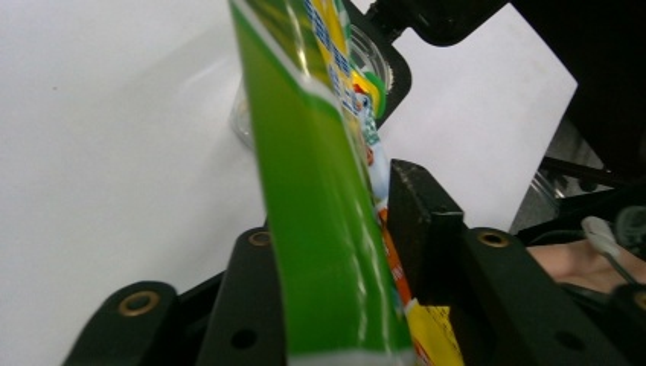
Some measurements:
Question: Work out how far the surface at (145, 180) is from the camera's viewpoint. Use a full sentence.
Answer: The surface at (145, 180) sits 197 mm from the camera.

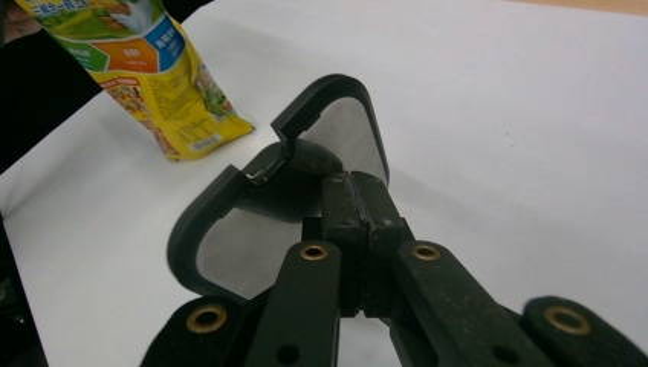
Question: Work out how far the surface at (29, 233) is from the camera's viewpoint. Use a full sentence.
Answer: The surface at (29, 233) sits 367 mm from the camera.

